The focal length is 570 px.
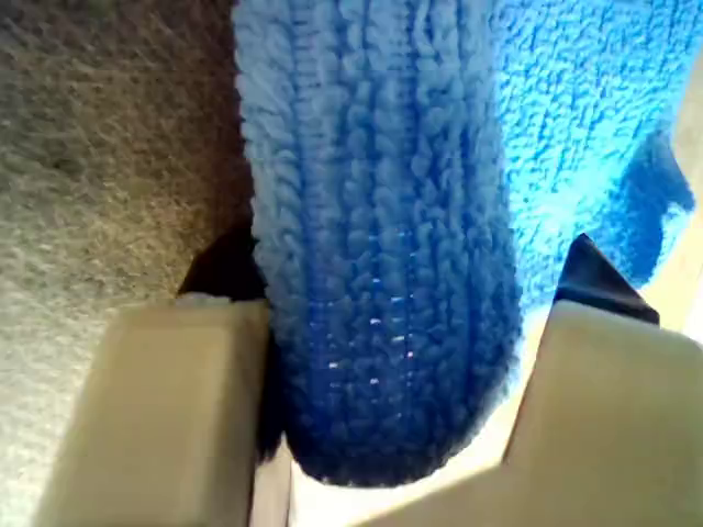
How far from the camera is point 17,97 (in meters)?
0.093

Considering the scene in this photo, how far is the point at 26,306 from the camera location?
105 millimetres

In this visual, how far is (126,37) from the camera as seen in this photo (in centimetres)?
9.8

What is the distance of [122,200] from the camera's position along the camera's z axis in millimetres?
108

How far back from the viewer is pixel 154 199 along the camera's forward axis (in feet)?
0.365

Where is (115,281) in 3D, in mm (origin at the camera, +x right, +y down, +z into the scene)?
(-48, -1, 112)

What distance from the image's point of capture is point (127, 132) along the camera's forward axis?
104mm

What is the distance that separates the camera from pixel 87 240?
4.21 inches

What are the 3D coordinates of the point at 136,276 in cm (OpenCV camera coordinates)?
(-4.5, -0.2, 11.4)

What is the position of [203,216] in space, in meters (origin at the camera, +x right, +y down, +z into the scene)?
(-0.032, -0.014, 0.117)

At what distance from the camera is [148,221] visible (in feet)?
0.368

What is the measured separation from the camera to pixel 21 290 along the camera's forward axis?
103mm
